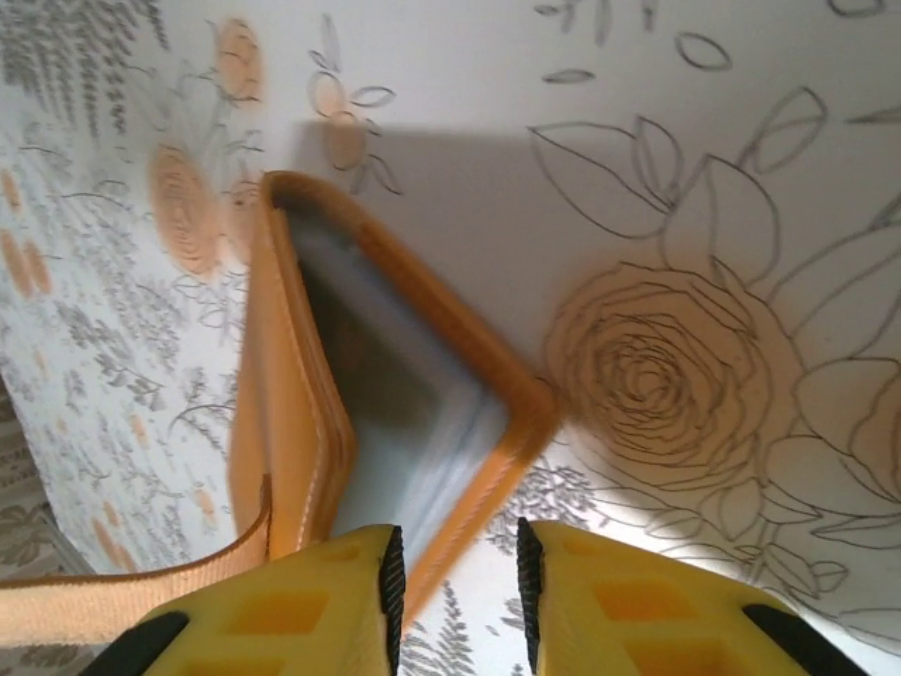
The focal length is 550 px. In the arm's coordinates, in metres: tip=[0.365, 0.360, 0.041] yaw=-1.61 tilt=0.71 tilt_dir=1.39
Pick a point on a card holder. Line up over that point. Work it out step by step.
Card holder: at (387, 409)
Going straight down, the gripper lands at: (537, 482)
Error right in the image ≈ -0.030 m
Error up in the image ≈ 0.012 m
Image right, in the arm's axes = (cos(yaw), sin(yaw)) = (cos(-1.61), sin(-1.61)) = (-0.039, -0.999)
Image up, in the arm's axes = (-sin(yaw), cos(yaw)) = (0.999, -0.039)
Move = error right × image right + error up × image up = -0.030 × (-0.039, -0.999) + 0.012 × (0.999, -0.039) = (0.013, 0.030) m
New position = tip + move = (0.365, 0.360) + (0.013, 0.030) = (0.378, 0.390) m
Length of the move = √(0.013² + 0.030²) = 0.033 m
Already lined up (within 0.02 m)? 0.033 ≥ 0.02, so no
